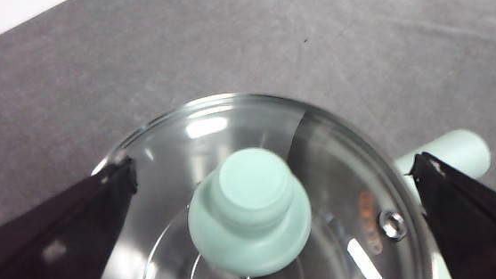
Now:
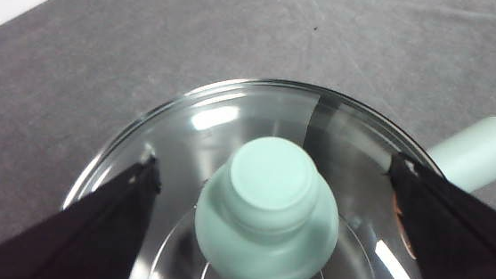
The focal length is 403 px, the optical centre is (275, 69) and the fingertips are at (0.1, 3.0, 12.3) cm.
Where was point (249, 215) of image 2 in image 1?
[233, 213]
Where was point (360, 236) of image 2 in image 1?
[332, 230]
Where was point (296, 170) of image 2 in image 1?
[274, 177]
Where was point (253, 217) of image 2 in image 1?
[236, 214]
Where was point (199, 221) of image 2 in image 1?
[191, 217]
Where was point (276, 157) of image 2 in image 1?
[257, 166]
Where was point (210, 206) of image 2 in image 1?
[202, 205]
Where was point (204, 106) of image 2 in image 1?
[198, 117]
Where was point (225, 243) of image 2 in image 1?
[214, 237]
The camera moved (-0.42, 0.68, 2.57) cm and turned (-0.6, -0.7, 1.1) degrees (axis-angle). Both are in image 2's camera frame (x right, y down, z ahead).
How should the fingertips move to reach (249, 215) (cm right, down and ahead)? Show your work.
In image 1: (233, 213)
Lens distortion: small
Without the rotation = (233, 213) rotated by (0.6, 0.7, -1.1) degrees = (241, 209)
Disparity in x = 241 - 249 = -8 px, too small to triangulate
Depth by eye ≈ 12.2 cm
Right of the camera = (x - centre x) * depth / focal length = (249 - 275) * 12.2 / 403 = -0.8 cm
Down from the camera = (y - centre y) * depth / focal length = (215 - 69) * 12.2 / 403 = 4.4 cm
From the fingertips = (right, down, depth) - fingertips = (-0.8, 4.4, 12.2) - (0.1, 3.0, 12.3) = (-0.9, 1.4, -0.1) cm
Between the fingers? maybe
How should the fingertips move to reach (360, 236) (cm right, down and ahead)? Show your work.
In image 1: (332, 230)
Lens distortion: small
Without the rotation = (332, 230) rotated by (0.6, 0.7, -1.1) degrees = (340, 224)
Disparity in x = 340 - 360 = -20 px
Pixels from centre = 340 - 275 = 65 px
Depth = (focal length * move right - pixels from centre * move ahead) / disparity = (403 * (-0.42) - 65 * 2.57) / (-20) = (-169.26 - 167.05) / (-20) = -336.31 / (-20) = 16.8 cm
Right of the camera = (x - centre x) * depth / focal length = (360 - 275) * 16.8 / 403 = 3.5 cm
Down from the camera = (y - centre y) * depth / focal length = (236 - 69) * 16.8 / 403 = 7.0 cm
From the fingertips = (right, down, depth) - fingertips = (3.5, 7.0, 16.8) - (0.1, 3.0, 12.3) = (3.4, 4.0, 4.5) cm
Between the fingers? no
